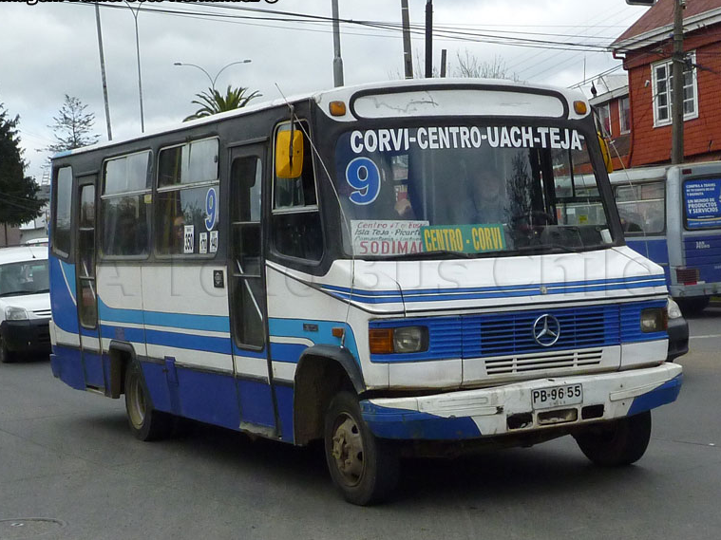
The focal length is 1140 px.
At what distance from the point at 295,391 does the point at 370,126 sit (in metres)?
1.78

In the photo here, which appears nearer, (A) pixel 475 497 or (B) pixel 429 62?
(A) pixel 475 497

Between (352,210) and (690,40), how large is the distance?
2962cm

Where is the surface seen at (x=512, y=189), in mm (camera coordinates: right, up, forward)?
(996, 529, 7445)

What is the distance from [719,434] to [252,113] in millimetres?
4469

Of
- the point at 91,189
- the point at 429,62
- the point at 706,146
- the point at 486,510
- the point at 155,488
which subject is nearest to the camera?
the point at 486,510

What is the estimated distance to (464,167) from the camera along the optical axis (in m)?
7.31

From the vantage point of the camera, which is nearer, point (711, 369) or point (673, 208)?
point (711, 369)

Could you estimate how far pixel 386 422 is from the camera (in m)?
6.51

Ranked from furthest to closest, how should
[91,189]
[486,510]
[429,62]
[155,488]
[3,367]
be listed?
[429,62] → [3,367] → [91,189] → [155,488] → [486,510]

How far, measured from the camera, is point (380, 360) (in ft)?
21.4

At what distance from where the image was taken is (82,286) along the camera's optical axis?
11425 mm

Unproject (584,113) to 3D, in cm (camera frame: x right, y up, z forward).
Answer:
(157, 110, 794)

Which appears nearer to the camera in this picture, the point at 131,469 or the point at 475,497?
the point at 475,497

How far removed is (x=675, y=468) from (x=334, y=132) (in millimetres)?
3244

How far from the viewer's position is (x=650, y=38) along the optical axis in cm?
3560

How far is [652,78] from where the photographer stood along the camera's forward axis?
119 feet

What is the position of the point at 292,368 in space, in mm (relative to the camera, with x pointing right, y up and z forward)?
(-452, -653, 7525)

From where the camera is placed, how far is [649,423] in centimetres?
761

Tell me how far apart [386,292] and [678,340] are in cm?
491

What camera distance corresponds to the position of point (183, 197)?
30.5 ft

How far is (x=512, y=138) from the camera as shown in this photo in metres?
7.54

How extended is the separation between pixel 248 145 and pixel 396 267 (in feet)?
6.27
